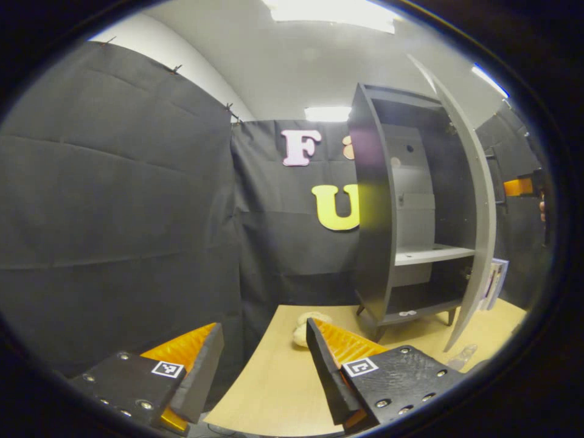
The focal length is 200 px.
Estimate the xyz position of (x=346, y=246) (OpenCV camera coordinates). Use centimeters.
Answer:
(34.0, 18.5, 115.7)

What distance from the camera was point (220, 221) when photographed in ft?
3.310

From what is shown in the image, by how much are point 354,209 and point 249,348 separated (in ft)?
4.368

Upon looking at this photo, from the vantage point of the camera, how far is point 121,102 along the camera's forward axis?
1.218 feet

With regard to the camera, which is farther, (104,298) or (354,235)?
(354,235)

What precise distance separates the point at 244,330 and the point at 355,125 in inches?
57.60

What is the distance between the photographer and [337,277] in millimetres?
1132

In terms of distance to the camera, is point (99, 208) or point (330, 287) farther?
point (330, 287)

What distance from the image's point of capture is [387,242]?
0.508 m

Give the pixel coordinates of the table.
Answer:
(283,376)

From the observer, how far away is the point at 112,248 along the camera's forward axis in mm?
391

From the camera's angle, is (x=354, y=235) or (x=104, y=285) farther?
(x=354, y=235)

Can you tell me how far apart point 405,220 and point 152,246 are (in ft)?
3.324

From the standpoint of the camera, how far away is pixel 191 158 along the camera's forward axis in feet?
2.662

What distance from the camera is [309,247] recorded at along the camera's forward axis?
114.9 cm

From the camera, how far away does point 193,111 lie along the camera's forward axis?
2.676 ft

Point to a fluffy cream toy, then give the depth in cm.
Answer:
[301, 325], 58.3 cm

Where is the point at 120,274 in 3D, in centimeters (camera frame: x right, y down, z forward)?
(-51.8, 20.0, 40.0)

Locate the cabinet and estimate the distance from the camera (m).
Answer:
(404,206), 0.750 m

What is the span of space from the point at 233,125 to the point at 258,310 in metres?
1.520
